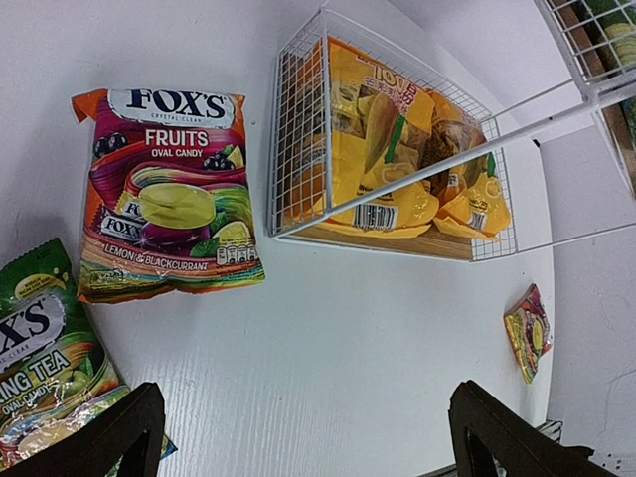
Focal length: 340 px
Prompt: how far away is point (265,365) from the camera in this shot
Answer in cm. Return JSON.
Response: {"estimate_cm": 25.3}

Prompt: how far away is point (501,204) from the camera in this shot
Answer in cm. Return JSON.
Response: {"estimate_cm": 35.6}

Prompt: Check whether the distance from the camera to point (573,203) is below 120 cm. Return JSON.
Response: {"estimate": true}

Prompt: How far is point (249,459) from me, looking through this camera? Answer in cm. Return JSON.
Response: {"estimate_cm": 22.8}

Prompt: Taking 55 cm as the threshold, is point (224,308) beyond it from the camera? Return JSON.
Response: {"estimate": false}

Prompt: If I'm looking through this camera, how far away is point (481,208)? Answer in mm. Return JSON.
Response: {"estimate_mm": 346}

